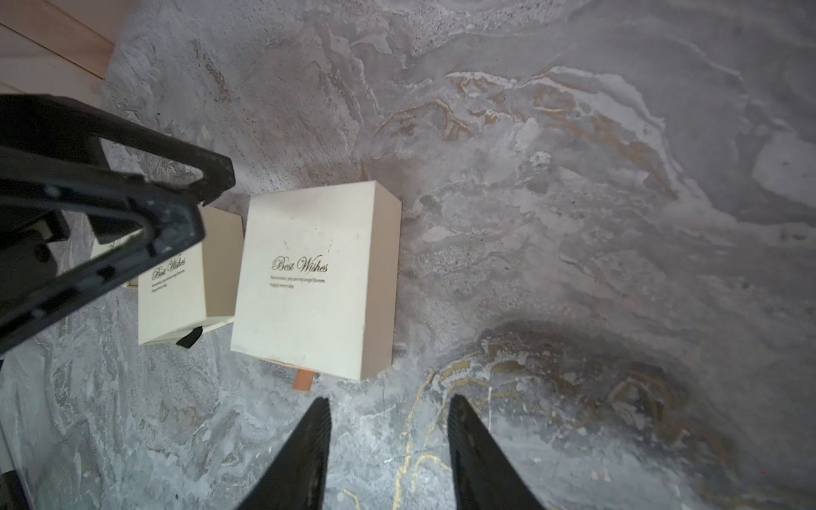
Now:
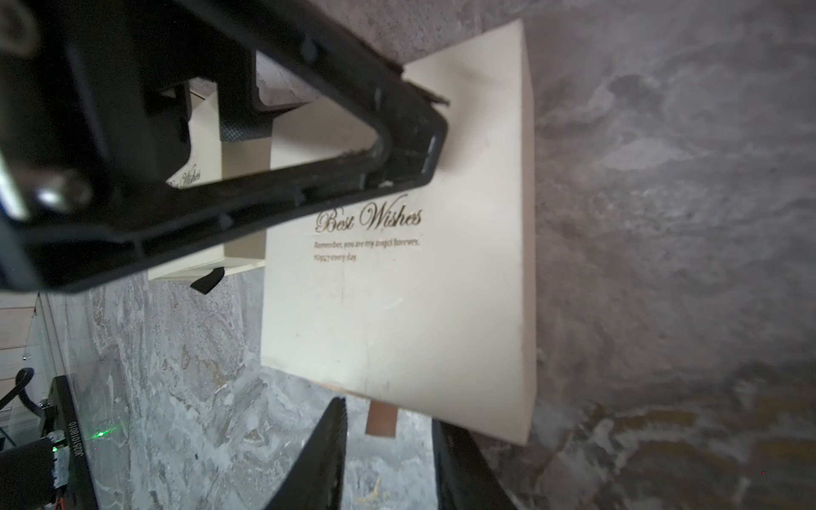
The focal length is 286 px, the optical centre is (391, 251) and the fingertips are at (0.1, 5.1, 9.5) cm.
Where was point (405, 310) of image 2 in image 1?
[316, 317]
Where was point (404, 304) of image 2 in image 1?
[316, 313]
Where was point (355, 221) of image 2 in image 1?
[294, 266]
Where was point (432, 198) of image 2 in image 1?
[333, 259]
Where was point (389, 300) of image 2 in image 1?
[308, 311]
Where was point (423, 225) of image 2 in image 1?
[328, 272]
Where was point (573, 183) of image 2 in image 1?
[410, 250]
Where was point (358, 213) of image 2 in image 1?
[296, 262]
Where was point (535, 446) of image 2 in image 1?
[407, 401]
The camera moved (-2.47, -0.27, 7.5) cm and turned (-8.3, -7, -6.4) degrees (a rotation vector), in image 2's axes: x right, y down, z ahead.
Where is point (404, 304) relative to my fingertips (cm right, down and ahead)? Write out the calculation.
Match in image 1: (316, 313)
Lens distortion: small
Corrected for the turn = (316, 313) rotated by (8.3, 7, 6.4) degrees = (350, 263)
Disparity in x = 350 - 404 = -54 px
Pixels from centre = 350 - 391 = -41 px
Depth = (focal length * move right - pixels from centre * move ahead) / disparity = (286 * (-2.47) - (-41) * 7.5) / (-54) = (-706.42 - (-307.5)) / (-54) = -398.92 / (-54) = 7.4 cm
Right of the camera = (x - centre x) * depth / focal length = (404 - 391) * 7.4 / 286 = 0.3 cm
Down from the camera = (y - centre y) * depth / focal length = (304 - 251) * 7.4 / 286 = 1.4 cm
Offset = (right, down, depth) - fingertips = (0.3, 1.4, 7.4) - (0.1, 5.1, 9.5) = (0.2, -3.7, -2.1) cm
Between the fingers? no
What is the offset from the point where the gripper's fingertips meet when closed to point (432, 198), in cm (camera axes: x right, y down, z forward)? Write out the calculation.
Match in image 1: (333, 259)
Lens distortion: small
Corrected for the turn = (333, 259) rotated by (8.3, 7, 6.4) degrees = (370, 213)
Disparity in x = 370 - 432 = -62 px
Pixels from centre = 370 - 391 = -21 px
Depth = (focal length * move right - pixels from centre * move ahead) / disparity = (286 * (-2.47) - (-21) * 7.5) / (-62) = (-706.42 - (-157.5)) / (-62) = -548.92 / (-62) = 8.9 cm
Right of the camera = (x - centre x) * depth / focal length = (432 - 391) * 8.9 / 286 = 1.3 cm
Down from the camera = (y - centre y) * depth / focal length = (198 - 251) * 8.9 / 286 = -1.6 cm
Offset = (right, down, depth) - fingertips = (1.3, -1.6, 8.9) - (0.1, 5.1, 9.5) = (1.2, -6.7, -0.6) cm
Between the fingers? no
